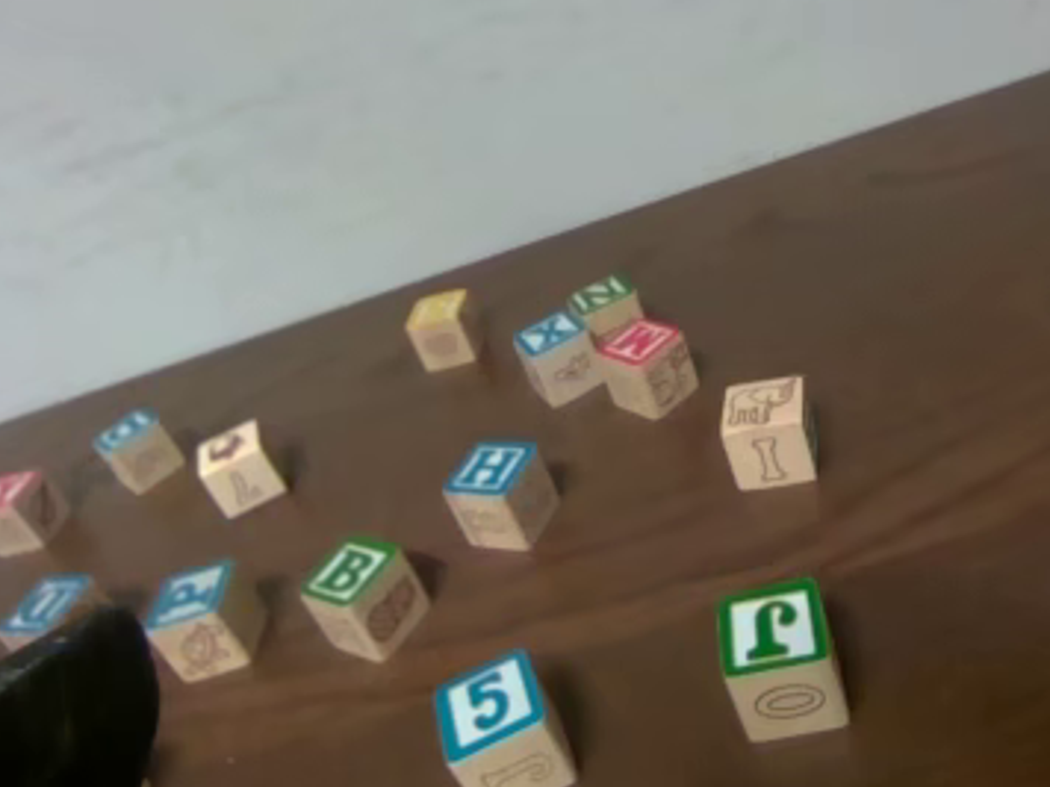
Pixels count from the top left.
Query: Would you mind estimating how wide the arrow block at (765, 405) is?
Result: about 0.032 m
Query: What's the distance from my viewpoint to the arrow block at (765, 405)?
Result: about 0.357 m
